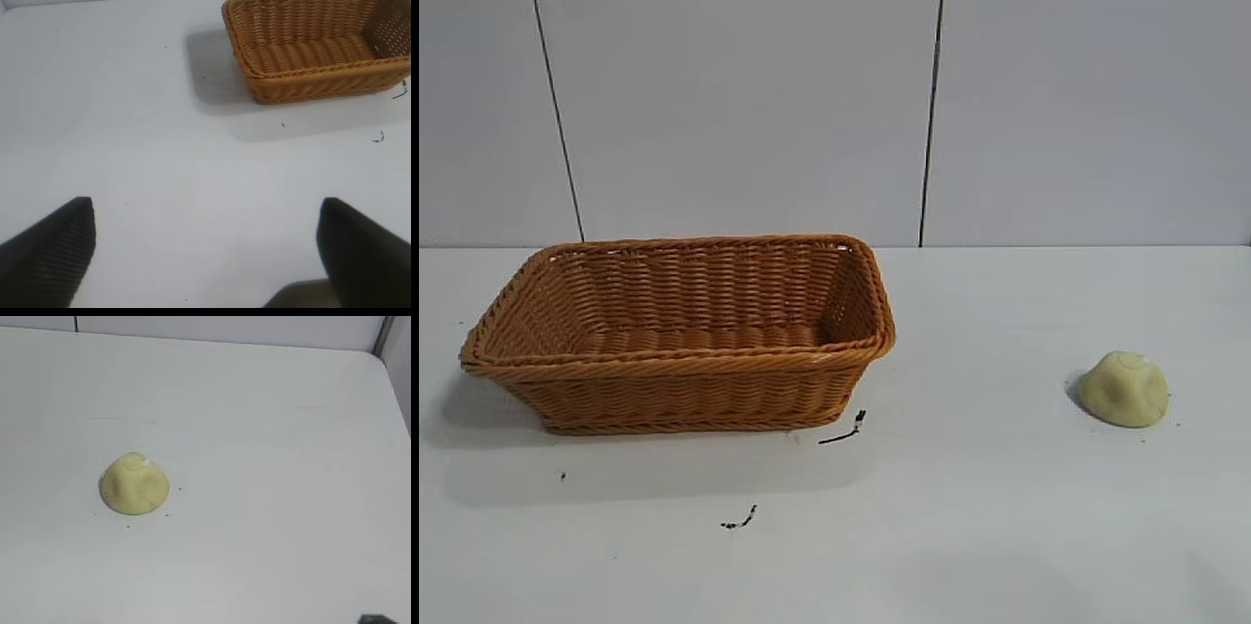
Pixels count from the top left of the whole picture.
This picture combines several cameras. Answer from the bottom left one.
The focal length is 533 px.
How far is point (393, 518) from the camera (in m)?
0.482
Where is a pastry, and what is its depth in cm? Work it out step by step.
Pixel: (132, 483)
Opposite edges: (111, 464), (155, 508)
Size in pixels = √((155 - 111)² + (508 - 464)²) = 62 px
Real size ≈ 5.6 cm
Distance = focal length × real size / size in pixels = 533 × 5.6 / 62 = 48.1 cm
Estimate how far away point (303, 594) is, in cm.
42.1
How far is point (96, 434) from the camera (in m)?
0.559
